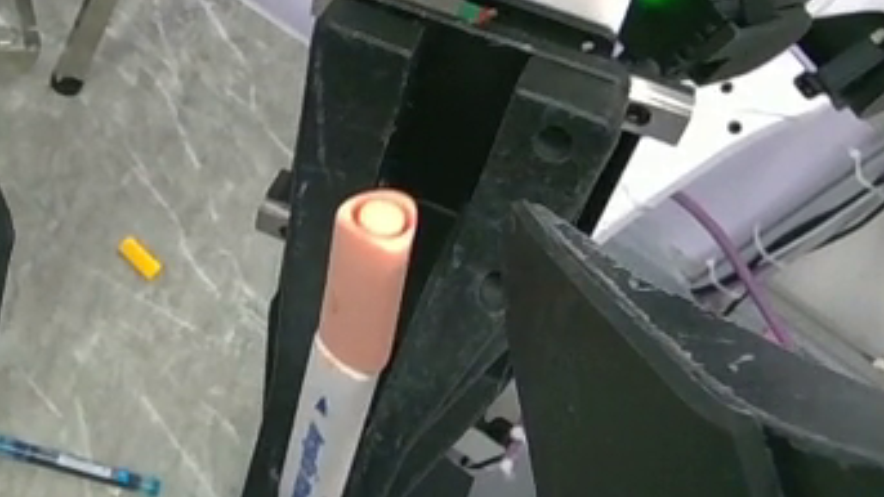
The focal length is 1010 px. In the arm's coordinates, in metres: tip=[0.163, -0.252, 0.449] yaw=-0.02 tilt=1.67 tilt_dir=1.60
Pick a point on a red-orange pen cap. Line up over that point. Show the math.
Red-orange pen cap: at (377, 222)
Spot straight below the gripper: below the image
Error right in the image ≈ 0.016 m
Error up in the image ≈ 0.000 m
Image right, in the arm's axes = (cos(yaw), sin(yaw)) = (cos(-0.02), sin(-0.02)) = (1.000, -0.020)
Image up, in the arm's axes = (-sin(yaw), cos(yaw)) = (0.020, 1.000)
Move = error right × image right + error up × image up = 0.016 × (1.000, -0.020) + 0.000 × (0.020, 1.000) = (0.016, 0.000) m
New position = tip + move = (0.163, -0.252) + (0.016, 0.000) = (0.179, -0.252) m
Length of the move = √(0.016² + 0.000²) = 0.016 m
Lined up to begin with (within 0.02 m)? 0.016 < 0.02, so yes
